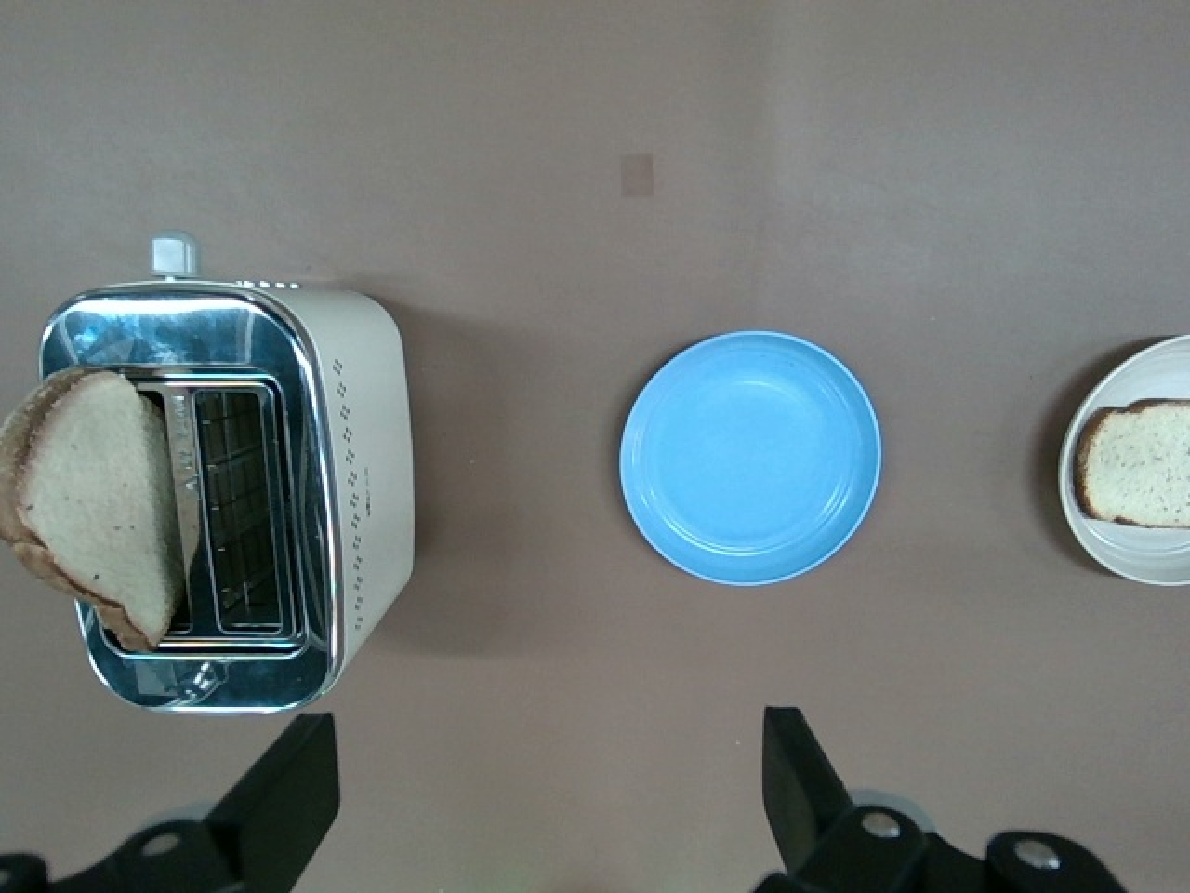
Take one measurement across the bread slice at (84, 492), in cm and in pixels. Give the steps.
Actual size ≈ 12.8 cm
Opposite edges: (72, 369), (98, 617)
Apparent size = √((98 - 72)² + (617 - 369)²) = 249 px
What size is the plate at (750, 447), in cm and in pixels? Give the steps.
Actual size ≈ 20.0 cm
Opposite edges: (620, 458), (880, 458)
Apparent size = 880 - 620 = 260 px
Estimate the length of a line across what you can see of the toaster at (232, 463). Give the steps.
Actual size ≈ 24.6 cm
Opposite edges: (214, 282), (257, 712)
Apparent size = √((257 - 214)² + (712 - 282)²) = 432 px
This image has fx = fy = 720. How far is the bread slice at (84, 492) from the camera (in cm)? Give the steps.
Distance from the camera = focal length · actual size / apparent size = 720 · 12.8 / 249 = 37.0 cm
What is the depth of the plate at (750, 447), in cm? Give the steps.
Distance from the camera = focal length · actual size / apparent size = 720 · 20.0 / 260 = 55.4 cm
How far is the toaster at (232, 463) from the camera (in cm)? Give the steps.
Distance from the camera = focal length · actual size / apparent size = 720 · 24.6 / 432 = 41.0 cm
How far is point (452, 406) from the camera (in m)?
0.562
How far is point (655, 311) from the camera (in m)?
0.546
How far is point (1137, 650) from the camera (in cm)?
60.1
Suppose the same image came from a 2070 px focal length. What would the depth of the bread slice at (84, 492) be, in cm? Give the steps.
Distance from the camera = focal length · actual size / apparent size = 2070 · 12.8 / 249 = 106.4 cm
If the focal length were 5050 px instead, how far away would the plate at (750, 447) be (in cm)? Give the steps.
Distance from the camera = focal length · actual size / apparent size = 5050 · 20.0 / 260 = 388.5 cm
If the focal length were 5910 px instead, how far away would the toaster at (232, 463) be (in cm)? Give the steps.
Distance from the camera = focal length · actual size / apparent size = 5910 · 24.6 / 432 = 336.5 cm
